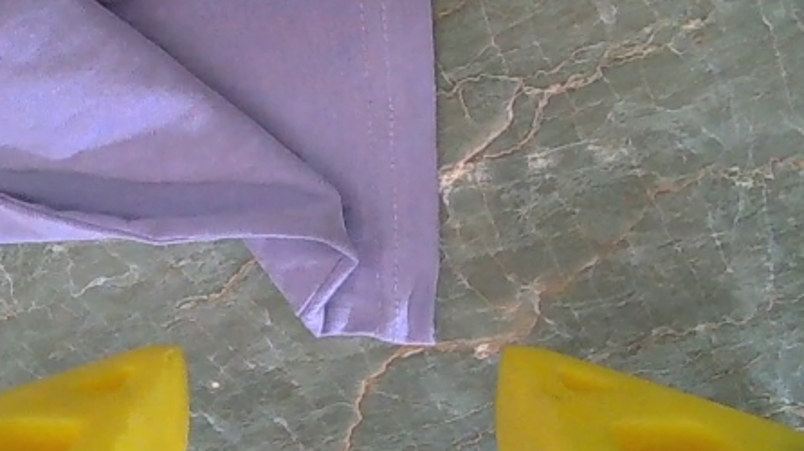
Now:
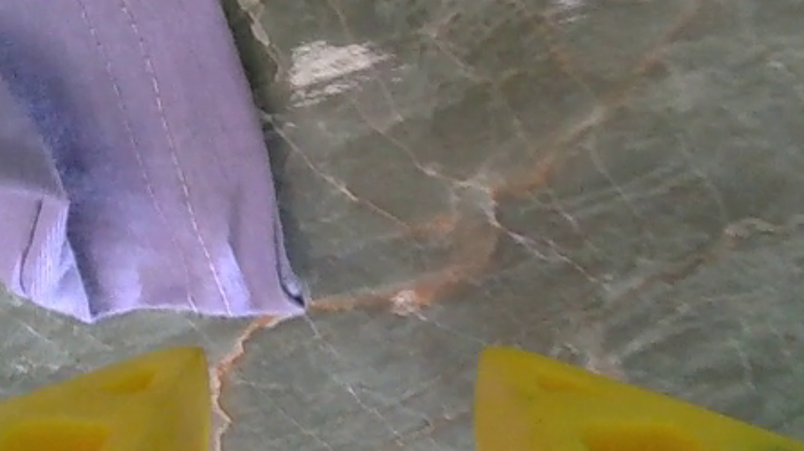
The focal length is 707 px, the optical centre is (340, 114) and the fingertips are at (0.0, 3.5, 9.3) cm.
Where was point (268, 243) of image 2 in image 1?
[427, 303]
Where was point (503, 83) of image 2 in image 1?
[552, 239]
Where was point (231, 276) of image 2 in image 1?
[403, 319]
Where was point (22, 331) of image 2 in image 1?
[263, 341]
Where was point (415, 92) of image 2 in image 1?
[511, 238]
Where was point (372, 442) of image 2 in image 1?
[441, 445]
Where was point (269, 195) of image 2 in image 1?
[435, 277]
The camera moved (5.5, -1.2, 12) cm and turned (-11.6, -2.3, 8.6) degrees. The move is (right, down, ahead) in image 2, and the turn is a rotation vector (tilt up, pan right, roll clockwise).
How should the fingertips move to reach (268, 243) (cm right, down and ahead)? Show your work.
In image 1: (427, 303)
Lens distortion: small
Without the rotation = (427, 303) rotated by (11.6, 2.3, -8.6) degrees = (469, 140)
Parallax in x = 469 − 268 = 201 px
Pixels from centre = 469 − 340 = 129 px
Depth = (focal length × move right − pixels from centre × move ahead) ÷ parallax = (707 × 5.5 − 129 × 12) ÷ 201 = (3888.5 − 1548) ÷ 201 = 2340.5 ÷ 201 = 11.6 cm
Right of the camera = (x − centre x) × depth ÷ focal length = (268 − 340) × 11.6 ÷ 707 = -1.2 cm
Down from the camera = (y − centre y) × depth ÷ focal length = (243 − 114) × 11.6 ÷ 707 = 2.1 cm
Offset = (right, down, depth) − fingertips = (-1.2, 2.1, 11.6) − (0.0, 3.5, 9.3) = (-1.2, -1.4, 2.3) cm
Between the fingers? no
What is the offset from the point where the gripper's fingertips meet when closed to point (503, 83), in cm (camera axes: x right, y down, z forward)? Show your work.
In image 1: (552, 239)
Lens distortion: small
Without the rotation = (552, 239) rotated by (11.6, 2.3, -8.6) degrees = (587, 61)
Parallax in x = 587 − 503 = 84 px
Pixels from centre = 587 − 340 = 247 px
Depth = (focal length × move right − pixels from centre × move ahead) ÷ parallax = (707 × 5.5 − 247 × 12) ÷ 84 = (3888.5 − 2964) ÷ 84 = 924.5 ÷ 84 = 11.0 cm
Right of the camera = (x − centre x) × depth ÷ focal length = (503 − 340) × 11.0 ÷ 707 = 2.5 cm
Down from the camera = (y − centre y) × depth ÷ focal length = (83 − 114) × 11.0 ÷ 707 = -0.5 cm
Offset = (right, down, depth) − fingertips = (2.5, -0.5, 11.0) − (0.0, 3.5, 9.3) = (2.5, -4.0, 1.7) cm
Between the fingers? no
